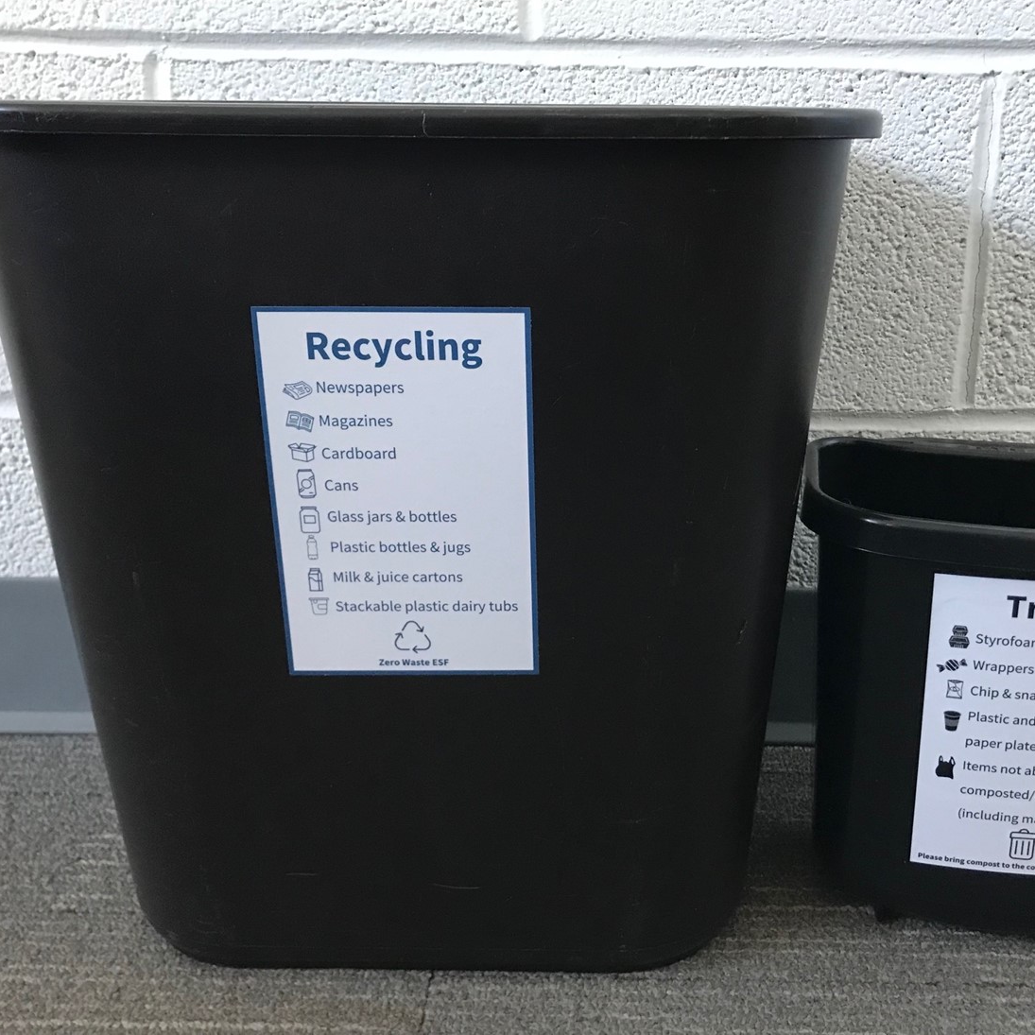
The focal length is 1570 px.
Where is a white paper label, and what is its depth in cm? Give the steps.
Location: (402, 488)
Edges: (376, 311), (427, 671)
Apparent size = √((427 − 376)² + (671 − 311)²) = 364 px
Real size ≈ 14.8 cm
Depth = focal length × real size / apparent size = 1570 × 14.8 / 364 = 63.8 cm
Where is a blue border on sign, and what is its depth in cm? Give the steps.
Location: (529, 466)
Edges: (377, 306), (438, 672)
Apparent size = √((438 − 377)² + (672 − 306)²) = 371 px
Real size ≈ 14.6 cm
Depth = focal length × real size / apparent size = 1570 × 14.6 / 371 = 61.8 cm
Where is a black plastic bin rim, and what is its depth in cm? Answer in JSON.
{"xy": [390, 122], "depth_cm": 58.4}
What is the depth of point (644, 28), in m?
0.809
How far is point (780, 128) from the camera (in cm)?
59.8
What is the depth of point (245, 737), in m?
0.689
